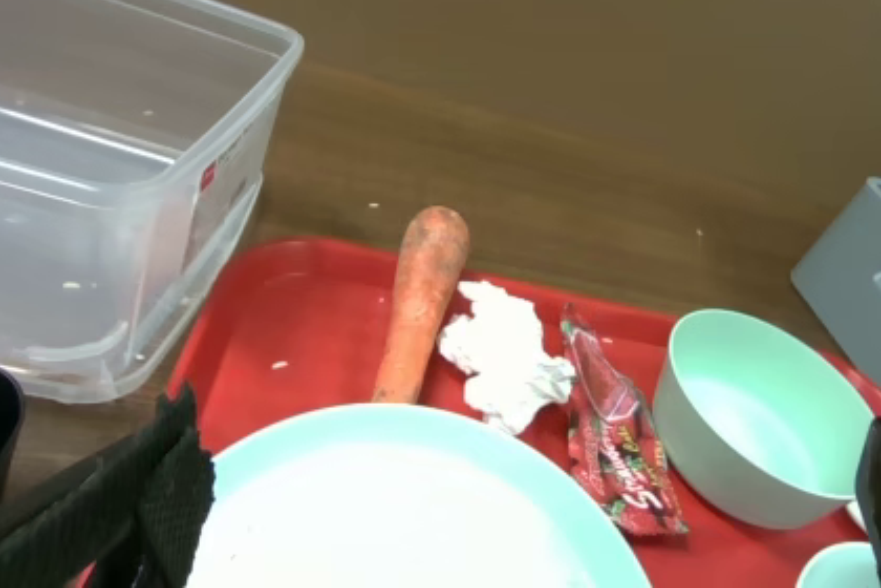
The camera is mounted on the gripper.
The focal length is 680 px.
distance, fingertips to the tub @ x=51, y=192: 0.185 meters
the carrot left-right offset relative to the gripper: 0.054 meters to the left
